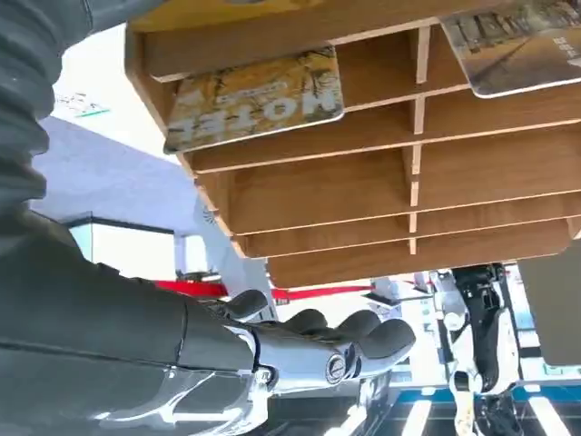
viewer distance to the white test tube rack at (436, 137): not in view
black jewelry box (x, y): not in view
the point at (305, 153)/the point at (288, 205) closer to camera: the point at (305, 153)
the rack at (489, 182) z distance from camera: 19.8 centimetres
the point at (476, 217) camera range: 21.7 centimetres
